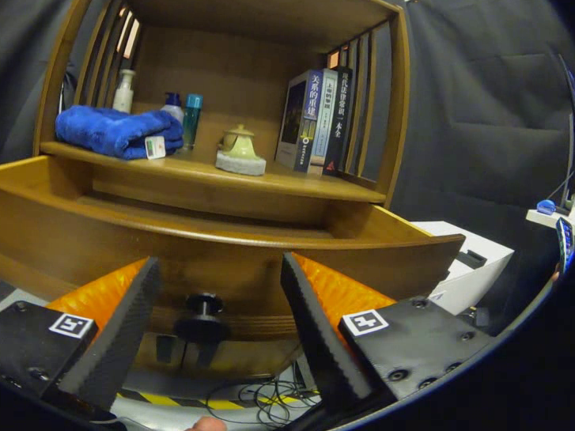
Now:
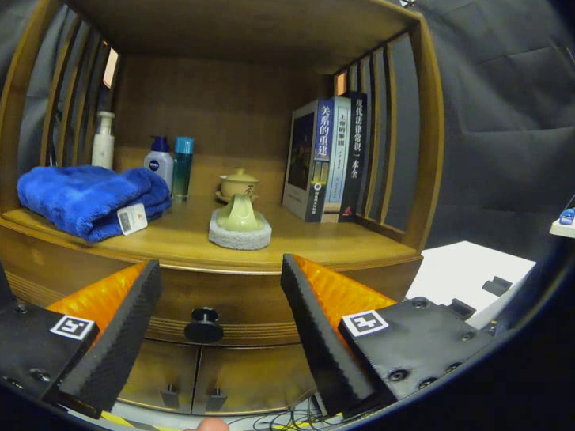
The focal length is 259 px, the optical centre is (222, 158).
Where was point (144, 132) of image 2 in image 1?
[159, 89]
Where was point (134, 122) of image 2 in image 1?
[150, 81]
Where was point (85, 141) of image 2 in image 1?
[107, 94]
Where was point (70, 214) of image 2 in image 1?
[110, 135]
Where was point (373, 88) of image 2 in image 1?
[358, 65]
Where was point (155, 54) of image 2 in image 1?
[171, 25]
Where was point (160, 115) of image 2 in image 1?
[173, 76]
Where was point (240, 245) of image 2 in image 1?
[241, 169]
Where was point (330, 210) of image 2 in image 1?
[315, 163]
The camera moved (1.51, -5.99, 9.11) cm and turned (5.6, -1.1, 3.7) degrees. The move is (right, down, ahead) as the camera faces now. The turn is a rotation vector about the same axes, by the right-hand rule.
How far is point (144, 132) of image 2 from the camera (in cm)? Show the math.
In image 1: (159, 89)
Lens distortion: too large to triangulate
Depth by eye: about 60.6 cm
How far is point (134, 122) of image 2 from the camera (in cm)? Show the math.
In image 1: (150, 81)
Lens distortion: too large to triangulate
Depth by eye: about 60.5 cm
